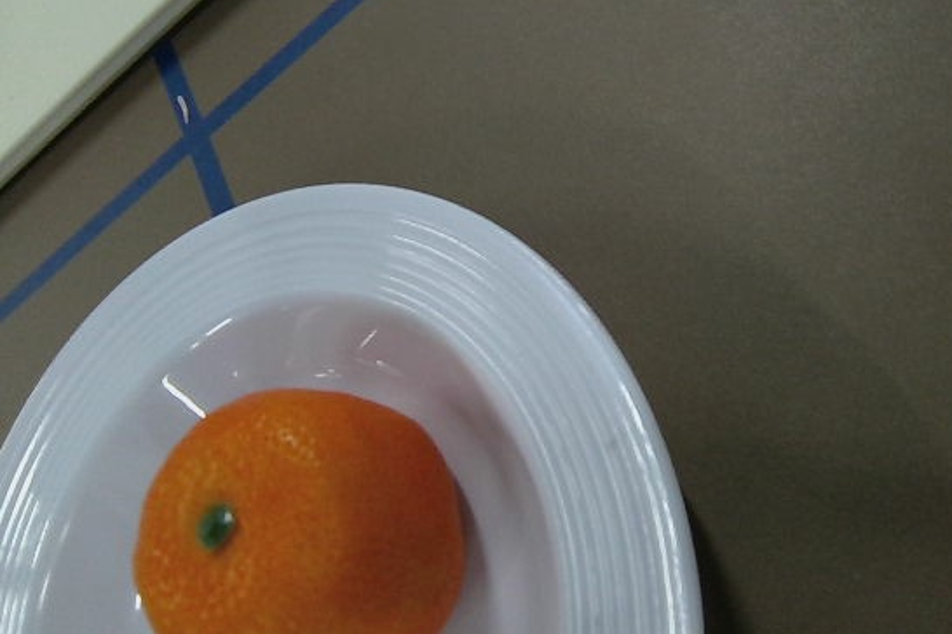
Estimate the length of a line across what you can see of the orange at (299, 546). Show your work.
True size ~ 6.7 cm
Endpoints: (136, 546), (462, 546)
Size in pixels = 462 - 136 = 326 px
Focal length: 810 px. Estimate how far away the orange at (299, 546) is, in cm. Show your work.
Distance from the camera = focal length * true size / size in pixels = 810 * 6.7 / 326 = 16.6 cm
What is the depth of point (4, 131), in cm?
35.8
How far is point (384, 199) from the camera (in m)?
0.192
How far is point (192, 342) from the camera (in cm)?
20.8
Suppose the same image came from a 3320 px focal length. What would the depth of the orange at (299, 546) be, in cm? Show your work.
Distance from the camera = focal length * true size / size in pixels = 3320 * 6.7 / 326 = 68.2 cm
